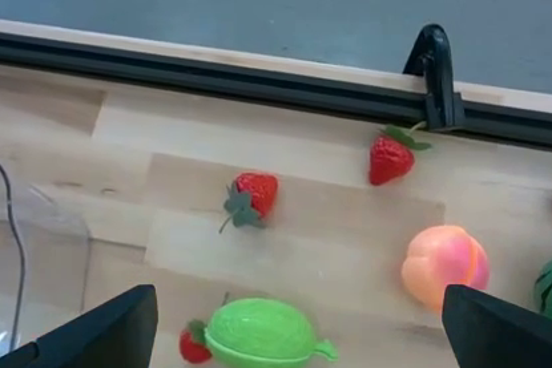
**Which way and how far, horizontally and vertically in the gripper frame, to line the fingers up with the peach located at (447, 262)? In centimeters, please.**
right 9.5cm / down 5.4cm

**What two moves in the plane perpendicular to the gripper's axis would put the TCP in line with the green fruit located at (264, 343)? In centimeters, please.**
left 1.6cm / down 10.1cm

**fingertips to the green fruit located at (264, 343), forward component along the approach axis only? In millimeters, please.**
127mm

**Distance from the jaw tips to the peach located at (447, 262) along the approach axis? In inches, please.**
5.6in

